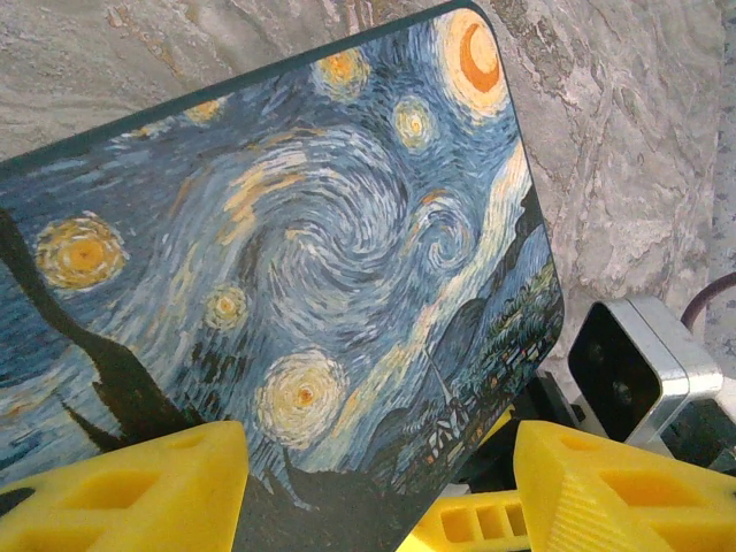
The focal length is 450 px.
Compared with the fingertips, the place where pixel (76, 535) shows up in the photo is lower.
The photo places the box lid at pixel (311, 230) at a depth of 102mm.
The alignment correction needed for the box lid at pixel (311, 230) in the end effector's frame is 16mm left and 37mm up.
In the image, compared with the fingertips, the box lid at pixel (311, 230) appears higher.
